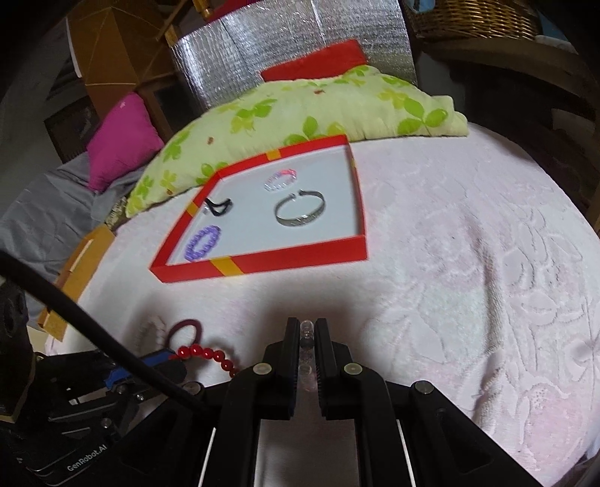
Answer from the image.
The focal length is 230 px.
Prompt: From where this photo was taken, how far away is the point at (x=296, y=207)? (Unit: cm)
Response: 28.0

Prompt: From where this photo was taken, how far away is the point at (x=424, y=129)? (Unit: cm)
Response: 33.8

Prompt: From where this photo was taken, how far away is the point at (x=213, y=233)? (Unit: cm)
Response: 29.6

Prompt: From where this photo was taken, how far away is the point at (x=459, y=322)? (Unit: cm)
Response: 14.1

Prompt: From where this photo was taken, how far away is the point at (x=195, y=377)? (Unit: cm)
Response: 17.2

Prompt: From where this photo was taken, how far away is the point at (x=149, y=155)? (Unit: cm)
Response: 67.4

